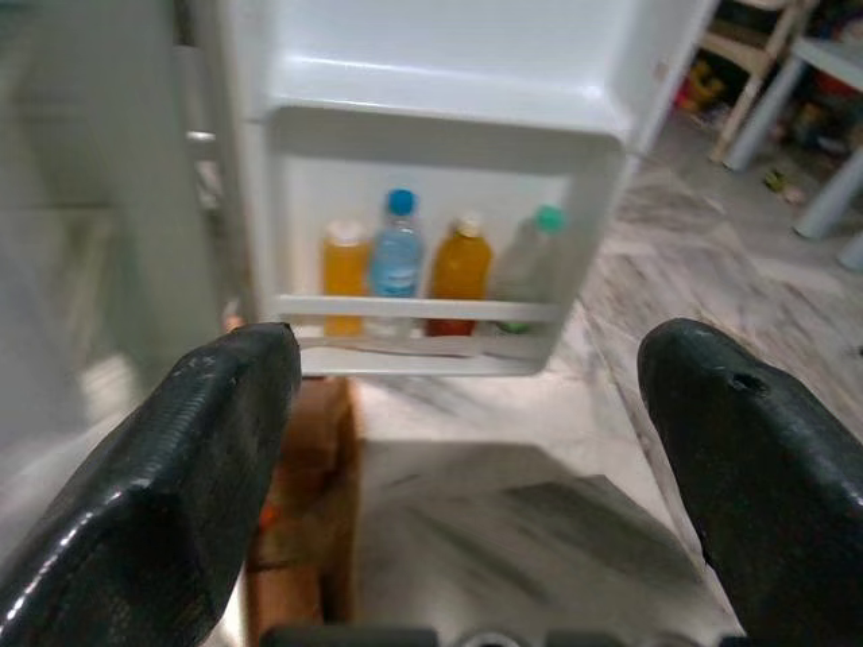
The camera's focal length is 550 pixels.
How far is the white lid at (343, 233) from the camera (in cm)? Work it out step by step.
True size ~ 3.9 cm
Edges: (326, 233), (364, 233)
Size in pixels = 364 - 326 = 38 px
Depth = focal length * true size / size in pixels = 550 * 3.9 / 38 = 56.4 cm
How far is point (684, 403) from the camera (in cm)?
8.9
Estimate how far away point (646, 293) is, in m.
1.365
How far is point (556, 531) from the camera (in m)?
0.902
